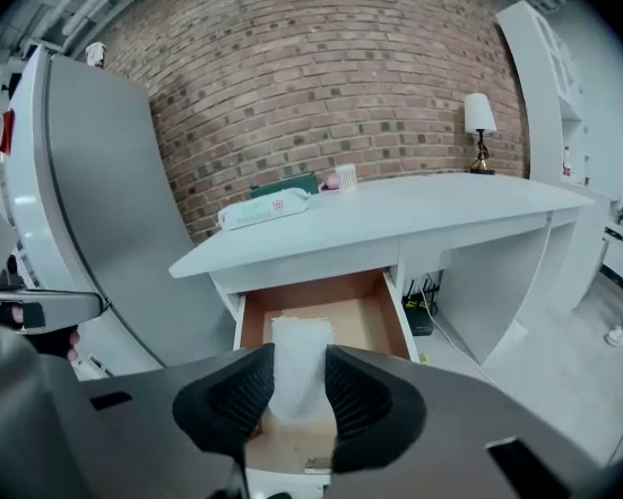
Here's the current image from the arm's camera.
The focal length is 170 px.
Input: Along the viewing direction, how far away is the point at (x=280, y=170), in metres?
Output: About 0.723 metres.
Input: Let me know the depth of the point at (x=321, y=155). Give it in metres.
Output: Looks like 0.709 metres.
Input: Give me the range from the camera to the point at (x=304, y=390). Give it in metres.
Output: The camera is 0.096 metres from the point at (x=304, y=390).
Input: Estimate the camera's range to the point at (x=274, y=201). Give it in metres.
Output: Depth: 0.323 metres.
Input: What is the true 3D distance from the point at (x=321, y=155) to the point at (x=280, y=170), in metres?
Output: Roughly 0.191 metres in a straight line.
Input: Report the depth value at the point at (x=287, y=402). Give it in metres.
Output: Depth: 0.095 metres.
